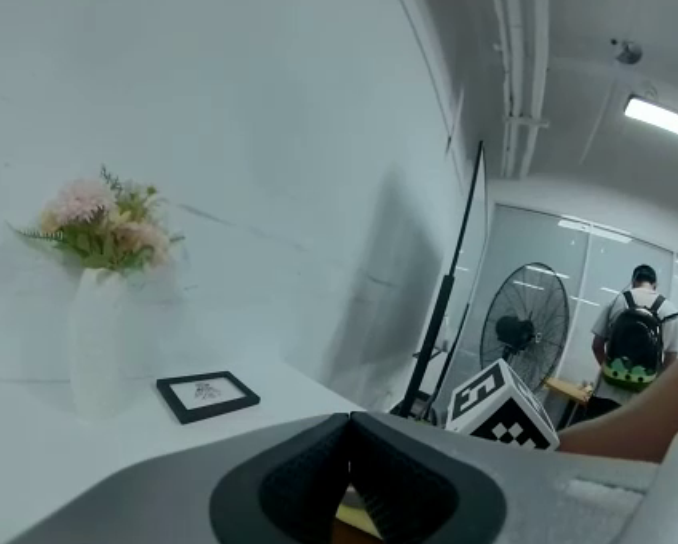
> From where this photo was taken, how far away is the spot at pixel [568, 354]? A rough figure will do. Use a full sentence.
Looking through the camera, the spot at pixel [568, 354] is about 176 cm away.
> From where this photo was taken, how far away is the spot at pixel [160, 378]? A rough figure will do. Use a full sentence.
Looking through the camera, the spot at pixel [160, 378] is about 36 cm away.
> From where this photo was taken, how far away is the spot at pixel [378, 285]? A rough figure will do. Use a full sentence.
Looking through the camera, the spot at pixel [378, 285] is about 104 cm away.
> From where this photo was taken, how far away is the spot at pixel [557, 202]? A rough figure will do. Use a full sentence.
Looking through the camera, the spot at pixel [557, 202] is about 203 cm away.
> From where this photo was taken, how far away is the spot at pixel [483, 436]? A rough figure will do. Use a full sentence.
Looking through the camera, the spot at pixel [483, 436] is about 12 cm away.
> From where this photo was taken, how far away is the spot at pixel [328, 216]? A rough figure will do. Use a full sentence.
Looking through the camera, the spot at pixel [328, 216] is about 68 cm away.
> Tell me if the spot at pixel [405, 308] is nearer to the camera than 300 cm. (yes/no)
Yes
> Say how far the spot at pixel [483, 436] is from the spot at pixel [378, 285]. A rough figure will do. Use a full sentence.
The direct distance between the spot at pixel [483, 436] and the spot at pixel [378, 285] works out to 92 cm.
